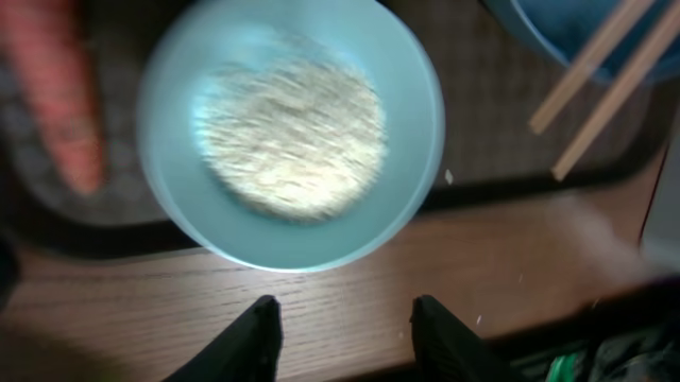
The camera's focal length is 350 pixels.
Operator: Find the left/right offset of the dark brown serving tray at (x=109, y=226) relative to the tips of the gripper.
Robot: About 4.6 inches to the left.
Operator: how far r the fingers from the orange carrot at (x=48, y=58)
Robot: It measures 5.8 inches.
Operator: How far in front of the end effector tip, along its axis, is the dark brown serving tray at (x=109, y=226)?
Robot: Around 3.0 inches forward.
